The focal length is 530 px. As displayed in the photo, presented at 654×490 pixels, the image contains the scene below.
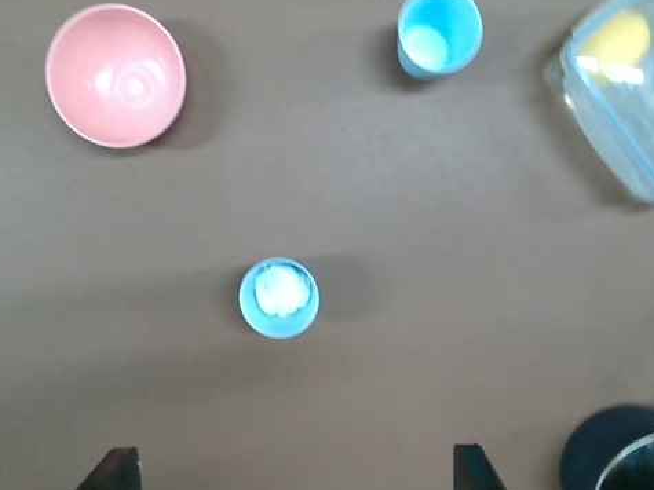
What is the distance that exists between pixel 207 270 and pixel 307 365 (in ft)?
0.508

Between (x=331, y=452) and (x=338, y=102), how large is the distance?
0.393 m

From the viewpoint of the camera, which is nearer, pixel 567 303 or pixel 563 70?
pixel 563 70

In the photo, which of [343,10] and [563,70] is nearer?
[563,70]

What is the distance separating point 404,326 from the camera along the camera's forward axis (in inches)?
23.46

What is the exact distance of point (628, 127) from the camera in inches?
19.98

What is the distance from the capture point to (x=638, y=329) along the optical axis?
0.596 meters

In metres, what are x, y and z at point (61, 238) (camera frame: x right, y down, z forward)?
(-0.292, -0.007, 0.586)

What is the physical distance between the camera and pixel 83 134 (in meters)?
0.528

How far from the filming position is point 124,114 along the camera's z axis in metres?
0.560

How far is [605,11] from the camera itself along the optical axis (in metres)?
0.500

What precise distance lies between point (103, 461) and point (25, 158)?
53.6cm

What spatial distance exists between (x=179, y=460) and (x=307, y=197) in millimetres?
337

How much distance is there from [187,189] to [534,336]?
0.420 metres

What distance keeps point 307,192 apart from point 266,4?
0.200 meters

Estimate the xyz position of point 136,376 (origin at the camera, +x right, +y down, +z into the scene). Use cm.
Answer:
(-21.5, 14.9, 60.0)

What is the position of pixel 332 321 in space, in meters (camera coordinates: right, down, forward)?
(0.006, 0.086, 0.596)

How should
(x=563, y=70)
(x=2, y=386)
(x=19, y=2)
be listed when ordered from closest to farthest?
1. (x=563, y=70)
2. (x=19, y=2)
3. (x=2, y=386)

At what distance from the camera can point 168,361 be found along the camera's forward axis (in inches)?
23.59

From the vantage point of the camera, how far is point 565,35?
0.567 m

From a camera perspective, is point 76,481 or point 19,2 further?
point 76,481

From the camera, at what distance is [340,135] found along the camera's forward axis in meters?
0.577

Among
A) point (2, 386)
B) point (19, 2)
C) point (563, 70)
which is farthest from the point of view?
point (2, 386)
